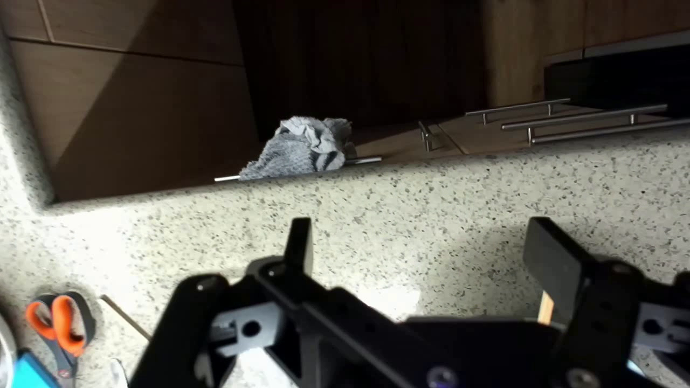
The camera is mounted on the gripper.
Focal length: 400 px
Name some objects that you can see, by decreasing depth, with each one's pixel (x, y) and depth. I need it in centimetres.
- gray cloth towel: [300, 145], 46.1 cm
- orange-handled scissors: [52, 317], 43.9 cm

